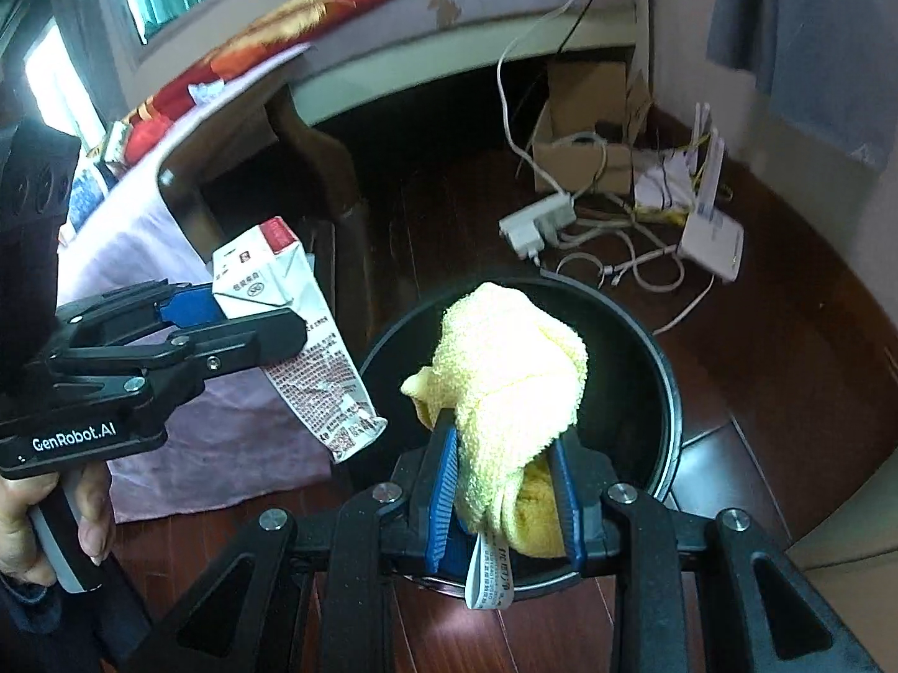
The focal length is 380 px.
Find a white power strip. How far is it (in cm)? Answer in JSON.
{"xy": [538, 223], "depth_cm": 64.0}
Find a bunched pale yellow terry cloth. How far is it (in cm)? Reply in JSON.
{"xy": [503, 372], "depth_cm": 10.8}
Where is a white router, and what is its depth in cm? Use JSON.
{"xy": [712, 236], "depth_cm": 56.6}
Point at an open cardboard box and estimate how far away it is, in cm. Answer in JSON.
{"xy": [584, 150], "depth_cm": 66.5}
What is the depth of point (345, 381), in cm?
15.5
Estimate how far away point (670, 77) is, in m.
0.704
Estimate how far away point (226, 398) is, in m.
0.270
